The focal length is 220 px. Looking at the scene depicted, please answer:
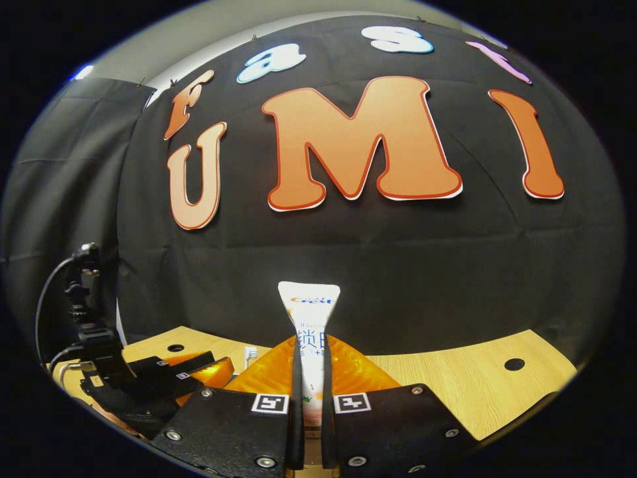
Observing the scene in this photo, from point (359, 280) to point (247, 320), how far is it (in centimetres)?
31.5

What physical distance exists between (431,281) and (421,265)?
0.040 metres

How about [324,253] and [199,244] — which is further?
[199,244]

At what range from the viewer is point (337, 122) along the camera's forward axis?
0.345 meters

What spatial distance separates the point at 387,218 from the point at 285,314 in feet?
1.035

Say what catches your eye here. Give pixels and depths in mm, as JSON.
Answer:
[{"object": "toothpaste", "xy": [310, 319], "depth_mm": 143}]

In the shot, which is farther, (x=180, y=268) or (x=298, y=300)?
(x=180, y=268)

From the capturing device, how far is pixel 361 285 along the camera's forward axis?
0.381 metres

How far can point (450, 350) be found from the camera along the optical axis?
13.74 inches

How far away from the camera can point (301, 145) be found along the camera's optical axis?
14.80 inches

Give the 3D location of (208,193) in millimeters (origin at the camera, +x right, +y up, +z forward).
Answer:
(-277, 133, 475)

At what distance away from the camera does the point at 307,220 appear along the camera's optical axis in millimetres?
396

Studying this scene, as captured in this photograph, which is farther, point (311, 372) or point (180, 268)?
point (180, 268)

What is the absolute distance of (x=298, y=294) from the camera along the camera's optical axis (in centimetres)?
16.7

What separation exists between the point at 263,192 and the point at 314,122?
197 mm

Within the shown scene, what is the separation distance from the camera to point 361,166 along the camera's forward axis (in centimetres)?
34.4

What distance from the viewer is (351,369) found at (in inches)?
3.50

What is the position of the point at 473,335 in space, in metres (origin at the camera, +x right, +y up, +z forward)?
(0.339, -0.231, 0.318)
